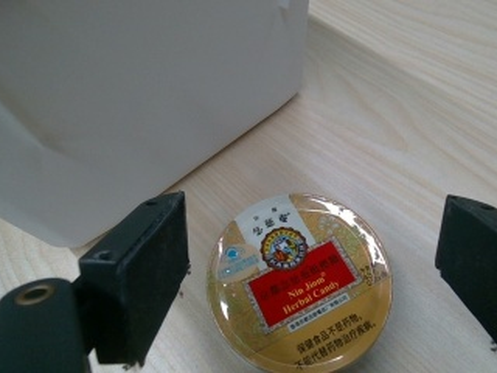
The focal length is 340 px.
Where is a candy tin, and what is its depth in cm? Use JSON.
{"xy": [298, 282], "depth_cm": 12.5}
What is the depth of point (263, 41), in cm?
15.2
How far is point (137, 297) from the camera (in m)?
0.068
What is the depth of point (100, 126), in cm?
11.9
